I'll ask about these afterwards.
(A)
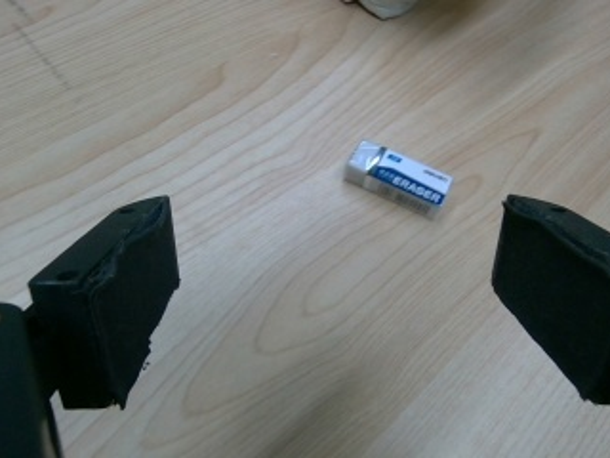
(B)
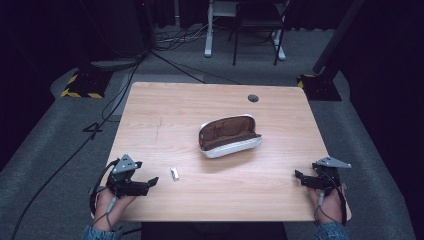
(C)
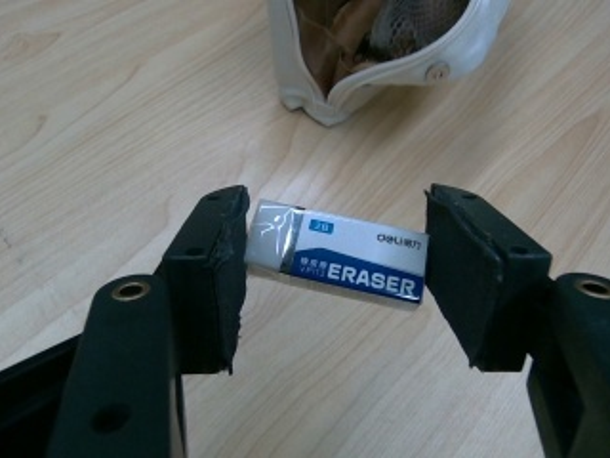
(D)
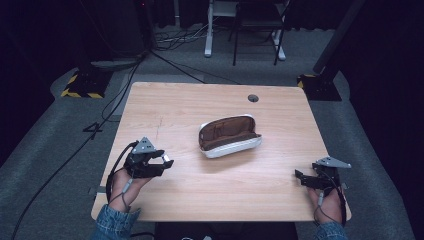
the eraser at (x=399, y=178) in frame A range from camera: 17.4 centimeters.
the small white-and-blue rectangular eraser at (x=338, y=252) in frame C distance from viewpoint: 9.6 centimeters.
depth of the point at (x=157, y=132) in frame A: 19.2 centimeters.
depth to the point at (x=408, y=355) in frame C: 18.4 centimeters.
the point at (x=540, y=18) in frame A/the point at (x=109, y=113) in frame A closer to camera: The point at (x=109, y=113) in frame A.
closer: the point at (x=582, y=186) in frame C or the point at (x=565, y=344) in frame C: The point at (x=565, y=344) in frame C.
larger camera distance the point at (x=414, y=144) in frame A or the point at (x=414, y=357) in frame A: The point at (x=414, y=144) in frame A.
